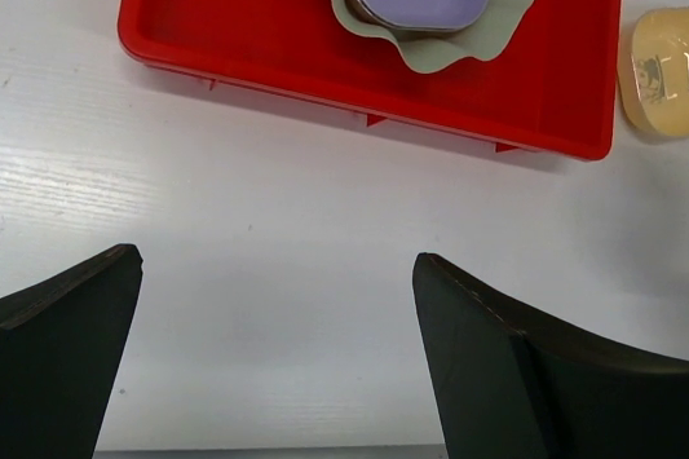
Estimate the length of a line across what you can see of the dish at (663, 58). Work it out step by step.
Real size ~ 14.0 cm
Edge pixels: (663, 9), (663, 135)
Size in the image = 135 - 9 = 126 px
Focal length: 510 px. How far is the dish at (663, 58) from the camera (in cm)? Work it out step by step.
Depth = focal length * real size / size in the image = 510 * 14.0 / 126 = 56.7 cm
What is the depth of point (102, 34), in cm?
40.0
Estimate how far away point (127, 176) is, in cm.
40.2
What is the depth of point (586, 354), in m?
0.07
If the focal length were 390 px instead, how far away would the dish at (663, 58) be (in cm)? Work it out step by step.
Depth = focal length * real size / size in the image = 390 * 14.0 / 126 = 43.3 cm
